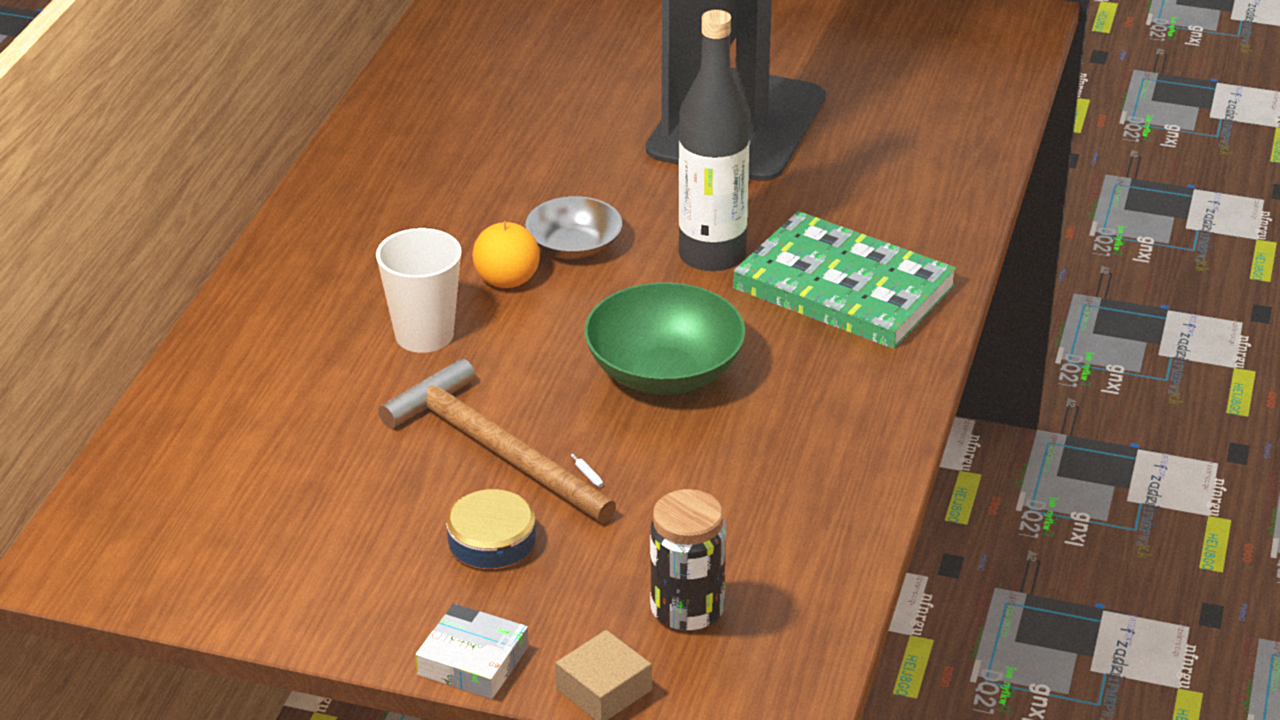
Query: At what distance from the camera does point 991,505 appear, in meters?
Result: The depth is 3.56 m.
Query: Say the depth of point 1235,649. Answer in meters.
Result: The depth is 3.33 m.
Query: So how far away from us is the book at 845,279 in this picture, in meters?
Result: It's about 2.73 m away.
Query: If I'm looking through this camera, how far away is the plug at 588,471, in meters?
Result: Depth: 2.50 m.
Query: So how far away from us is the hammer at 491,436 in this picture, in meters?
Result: About 2.52 m.
